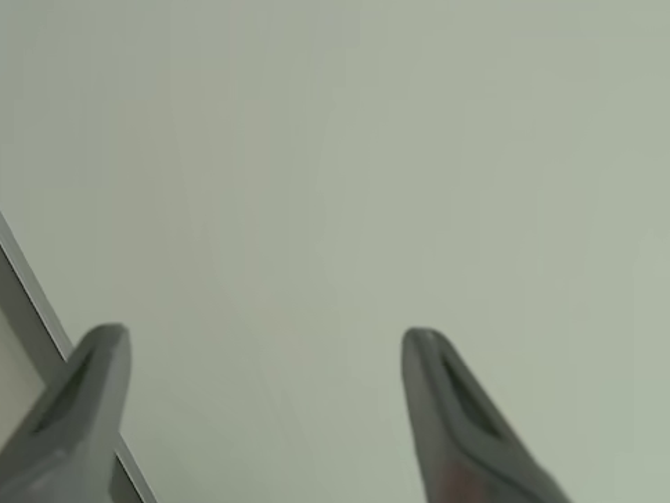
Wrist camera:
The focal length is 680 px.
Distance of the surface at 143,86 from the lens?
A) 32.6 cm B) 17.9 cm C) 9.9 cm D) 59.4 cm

D)

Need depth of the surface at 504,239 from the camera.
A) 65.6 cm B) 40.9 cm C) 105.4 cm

A)

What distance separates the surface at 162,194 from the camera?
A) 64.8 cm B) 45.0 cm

A)

